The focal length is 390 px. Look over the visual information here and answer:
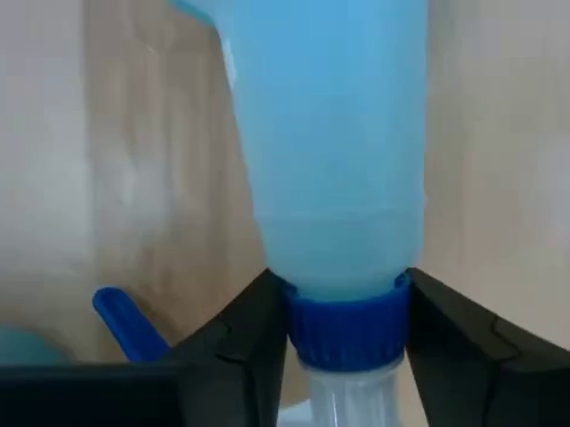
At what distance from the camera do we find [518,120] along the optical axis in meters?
0.138

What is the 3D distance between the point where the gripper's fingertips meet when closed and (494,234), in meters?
0.071

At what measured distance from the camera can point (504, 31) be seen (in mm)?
136

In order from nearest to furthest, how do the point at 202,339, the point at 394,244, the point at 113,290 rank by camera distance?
the point at 202,339 → the point at 394,244 → the point at 113,290

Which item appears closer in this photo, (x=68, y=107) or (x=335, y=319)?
(x=335, y=319)

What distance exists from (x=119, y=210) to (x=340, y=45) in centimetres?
9.4

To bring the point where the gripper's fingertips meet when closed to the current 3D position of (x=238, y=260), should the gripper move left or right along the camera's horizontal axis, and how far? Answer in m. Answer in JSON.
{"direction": "left", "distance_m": 0.034}

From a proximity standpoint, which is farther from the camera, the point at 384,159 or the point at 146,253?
the point at 146,253

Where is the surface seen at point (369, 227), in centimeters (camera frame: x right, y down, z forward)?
(1.9, 0.3, 8.5)

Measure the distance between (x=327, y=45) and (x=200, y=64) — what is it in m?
0.066

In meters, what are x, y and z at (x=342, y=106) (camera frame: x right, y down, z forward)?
(0.013, -0.023, 0.082)

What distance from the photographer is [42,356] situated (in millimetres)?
129

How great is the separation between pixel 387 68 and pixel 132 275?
107 mm

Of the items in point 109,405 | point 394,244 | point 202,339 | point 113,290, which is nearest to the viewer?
point 109,405

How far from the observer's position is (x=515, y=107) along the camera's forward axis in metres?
0.138

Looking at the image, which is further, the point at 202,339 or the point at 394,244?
the point at 394,244

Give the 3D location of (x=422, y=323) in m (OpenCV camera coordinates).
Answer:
(0.031, 0.024, 0.083)

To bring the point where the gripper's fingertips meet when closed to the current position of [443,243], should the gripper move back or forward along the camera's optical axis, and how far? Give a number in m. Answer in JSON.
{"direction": "forward", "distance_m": 0.032}

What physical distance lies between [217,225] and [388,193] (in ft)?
0.228

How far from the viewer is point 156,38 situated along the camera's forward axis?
0.131 m

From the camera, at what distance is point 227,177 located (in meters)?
0.136

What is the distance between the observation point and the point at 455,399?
0.069 metres

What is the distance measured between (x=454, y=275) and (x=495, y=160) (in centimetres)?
4.6

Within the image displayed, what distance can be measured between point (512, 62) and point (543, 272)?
0.082 m

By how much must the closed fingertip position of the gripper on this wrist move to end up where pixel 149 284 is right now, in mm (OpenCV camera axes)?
(-65, 5, 29)

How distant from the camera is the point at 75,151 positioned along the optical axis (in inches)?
5.24

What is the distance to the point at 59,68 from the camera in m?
0.131
